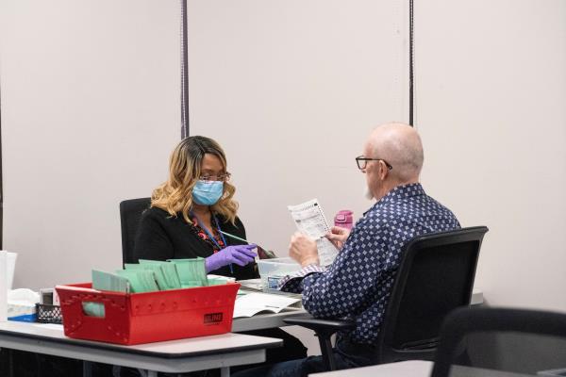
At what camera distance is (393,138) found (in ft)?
16.6

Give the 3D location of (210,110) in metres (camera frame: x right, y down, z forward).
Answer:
(-0.40, -0.43, 8.51)

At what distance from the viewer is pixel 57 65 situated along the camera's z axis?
31.6ft

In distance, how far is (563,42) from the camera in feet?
20.2

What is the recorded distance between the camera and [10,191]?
33.3ft

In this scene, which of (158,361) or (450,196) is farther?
(450,196)

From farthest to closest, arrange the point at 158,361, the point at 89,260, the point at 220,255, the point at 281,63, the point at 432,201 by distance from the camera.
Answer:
the point at 89,260, the point at 281,63, the point at 220,255, the point at 432,201, the point at 158,361

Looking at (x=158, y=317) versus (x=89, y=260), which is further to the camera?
(x=89, y=260)

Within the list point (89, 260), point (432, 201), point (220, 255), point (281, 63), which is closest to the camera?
point (432, 201)

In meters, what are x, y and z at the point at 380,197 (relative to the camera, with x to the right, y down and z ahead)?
(0.32, 0.03, 5.12)

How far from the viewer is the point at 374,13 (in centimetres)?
721

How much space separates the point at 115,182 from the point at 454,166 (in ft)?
9.83

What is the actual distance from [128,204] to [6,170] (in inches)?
136

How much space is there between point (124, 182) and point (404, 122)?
8.52ft

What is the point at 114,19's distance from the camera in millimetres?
9163

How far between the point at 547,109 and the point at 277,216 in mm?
2170

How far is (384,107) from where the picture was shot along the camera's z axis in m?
7.12

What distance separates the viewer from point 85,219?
9.48 metres

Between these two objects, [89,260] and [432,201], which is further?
[89,260]

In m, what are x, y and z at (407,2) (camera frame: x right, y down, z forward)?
(0.57, -0.85, 7.01)

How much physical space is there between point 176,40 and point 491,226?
9.32 ft

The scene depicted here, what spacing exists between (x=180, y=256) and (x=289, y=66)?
1811 millimetres

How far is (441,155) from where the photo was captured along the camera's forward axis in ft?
22.3
